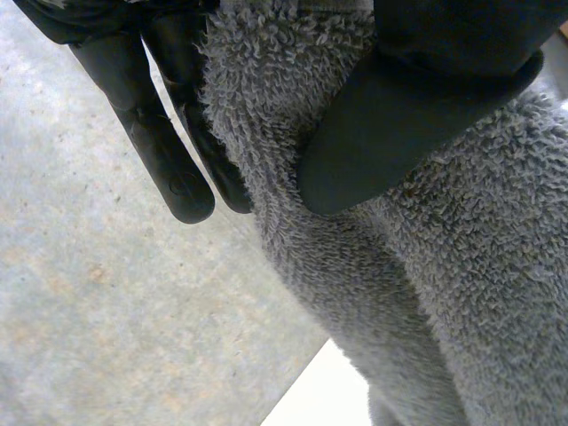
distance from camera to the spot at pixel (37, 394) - 56.3 centimetres
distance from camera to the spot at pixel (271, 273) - 71.5 centimetres
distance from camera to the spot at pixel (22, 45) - 65.7 centimetres
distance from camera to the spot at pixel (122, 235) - 64.5 centimetres
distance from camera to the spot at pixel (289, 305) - 71.2 centimetres
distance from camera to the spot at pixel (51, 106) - 65.1 centimetres
